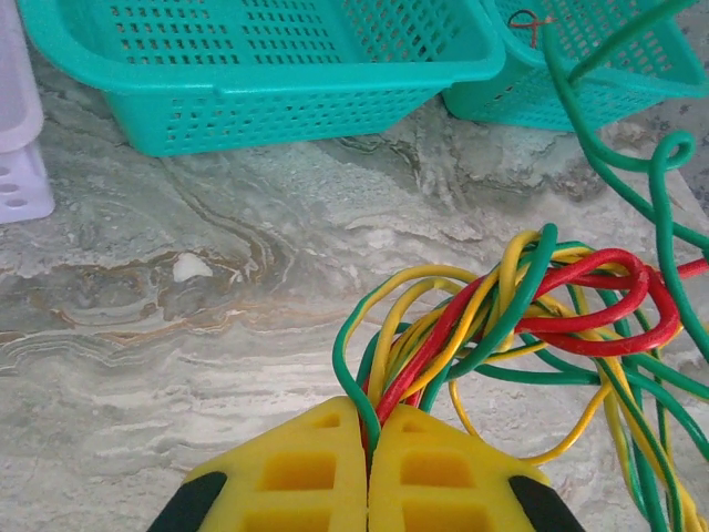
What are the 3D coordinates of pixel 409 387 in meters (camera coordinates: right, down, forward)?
(0.010, 0.024, 0.088)

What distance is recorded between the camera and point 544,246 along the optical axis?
0.278ft

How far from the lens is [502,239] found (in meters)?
0.366

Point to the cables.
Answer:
(521, 306)

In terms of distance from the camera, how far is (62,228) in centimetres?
23.8

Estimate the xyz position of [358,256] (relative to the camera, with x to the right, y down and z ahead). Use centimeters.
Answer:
(-0.1, -0.7, 30.4)

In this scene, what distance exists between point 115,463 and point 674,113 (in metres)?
0.737

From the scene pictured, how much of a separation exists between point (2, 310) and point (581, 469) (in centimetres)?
36.8

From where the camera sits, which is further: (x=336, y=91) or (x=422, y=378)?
(x=336, y=91)

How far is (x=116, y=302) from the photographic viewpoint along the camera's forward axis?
0.768 feet

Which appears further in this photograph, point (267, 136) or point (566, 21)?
point (566, 21)

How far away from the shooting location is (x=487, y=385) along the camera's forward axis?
0.998 feet

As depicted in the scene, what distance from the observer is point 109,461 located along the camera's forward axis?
8.10 inches

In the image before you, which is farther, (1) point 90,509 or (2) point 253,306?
(2) point 253,306

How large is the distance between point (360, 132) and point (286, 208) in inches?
3.56

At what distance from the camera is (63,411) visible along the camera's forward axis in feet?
0.678

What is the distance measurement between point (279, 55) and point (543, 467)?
0.363 meters

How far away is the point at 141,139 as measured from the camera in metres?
0.244
